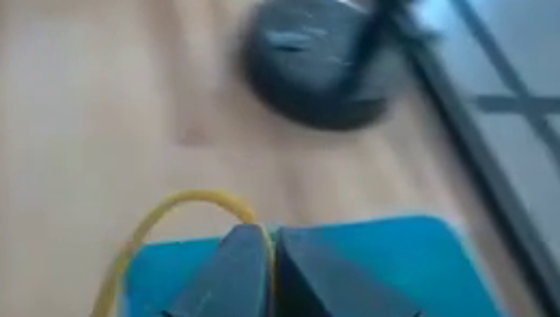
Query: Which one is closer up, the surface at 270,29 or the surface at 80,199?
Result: surface at 80,199
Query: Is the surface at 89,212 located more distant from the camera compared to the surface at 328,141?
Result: No.
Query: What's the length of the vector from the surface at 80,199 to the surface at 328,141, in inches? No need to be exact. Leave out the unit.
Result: 7
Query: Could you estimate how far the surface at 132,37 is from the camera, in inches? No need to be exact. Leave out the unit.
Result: 20
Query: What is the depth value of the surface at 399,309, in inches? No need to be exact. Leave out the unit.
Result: 3
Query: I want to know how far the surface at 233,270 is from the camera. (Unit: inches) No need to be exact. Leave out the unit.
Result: 3
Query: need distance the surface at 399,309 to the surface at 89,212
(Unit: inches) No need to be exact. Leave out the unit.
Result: 14
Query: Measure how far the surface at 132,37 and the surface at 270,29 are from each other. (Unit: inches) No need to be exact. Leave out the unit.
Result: 4
